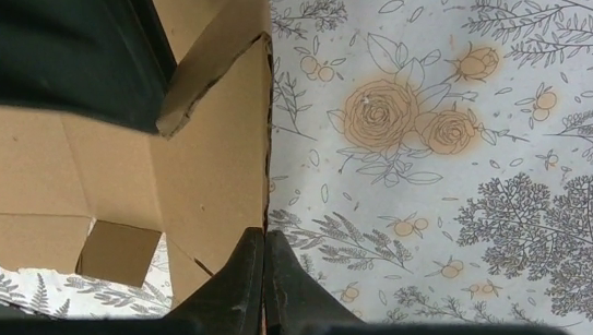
Of the point at (267, 265) and the point at (169, 249), the one in front from the camera's view is the point at (267, 265).
Along the camera's viewing axis, the point at (499, 285) is 32.0cm out.
Comparing the point at (55, 296) and the point at (35, 167), the smaller distance from the camera belongs to the point at (35, 167).
The z-distance from the camera to the point at (402, 186) is 28.7cm.
The point at (103, 180) has a depth from the camera of 28.4cm.
Straight-line distance, the point at (55, 296) to the point at (499, 285): 31.0cm.
